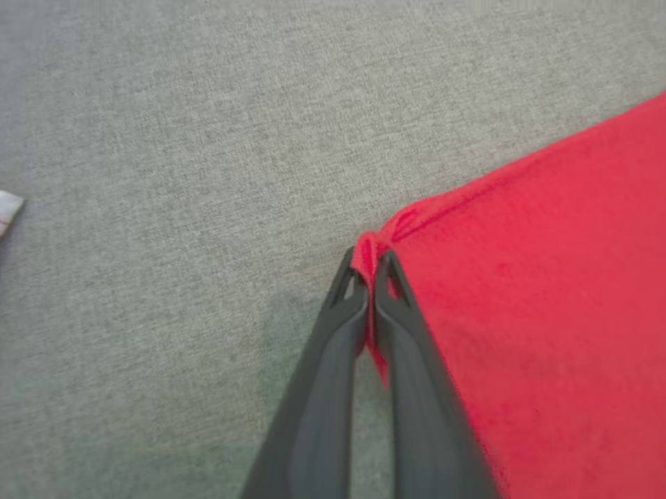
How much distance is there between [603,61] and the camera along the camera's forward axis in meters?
0.142

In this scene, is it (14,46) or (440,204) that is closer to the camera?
(440,204)

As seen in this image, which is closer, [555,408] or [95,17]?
[555,408]

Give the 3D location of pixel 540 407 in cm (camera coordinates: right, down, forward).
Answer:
(7.4, 5.6, 11.6)

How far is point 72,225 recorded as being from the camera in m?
0.129

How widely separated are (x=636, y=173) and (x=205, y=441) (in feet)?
0.642

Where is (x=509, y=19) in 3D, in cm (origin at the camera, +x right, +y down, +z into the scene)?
(8.3, -10.9, 14.8)

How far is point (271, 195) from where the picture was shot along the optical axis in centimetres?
13.0

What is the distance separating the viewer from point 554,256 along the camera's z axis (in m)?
0.125

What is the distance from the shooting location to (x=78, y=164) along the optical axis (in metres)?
0.134

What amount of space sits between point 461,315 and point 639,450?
0.083 metres

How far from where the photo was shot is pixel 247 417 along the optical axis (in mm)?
115

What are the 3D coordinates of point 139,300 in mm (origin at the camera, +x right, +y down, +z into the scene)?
(-68, 18, 123)

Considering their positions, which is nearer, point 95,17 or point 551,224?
point 551,224

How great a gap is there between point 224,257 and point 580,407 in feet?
0.459

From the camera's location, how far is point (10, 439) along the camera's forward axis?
0.377 ft

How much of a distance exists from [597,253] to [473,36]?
0.109m

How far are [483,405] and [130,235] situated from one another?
0.460ft

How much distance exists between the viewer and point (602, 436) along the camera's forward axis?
114mm

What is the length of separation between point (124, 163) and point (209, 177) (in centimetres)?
3.4

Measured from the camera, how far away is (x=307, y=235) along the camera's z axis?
12.6 centimetres
